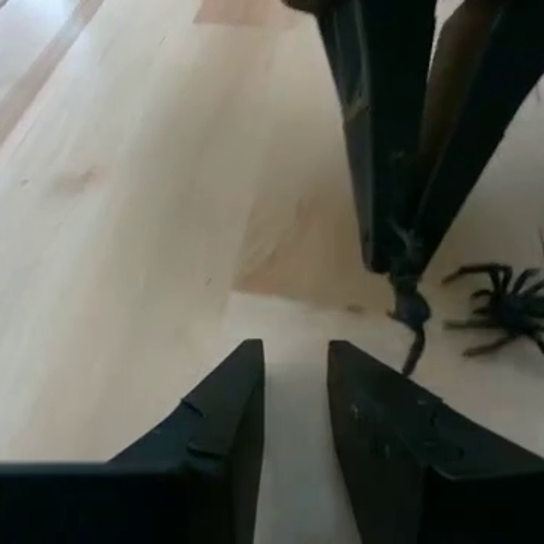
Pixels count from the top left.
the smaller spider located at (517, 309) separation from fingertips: 55mm.
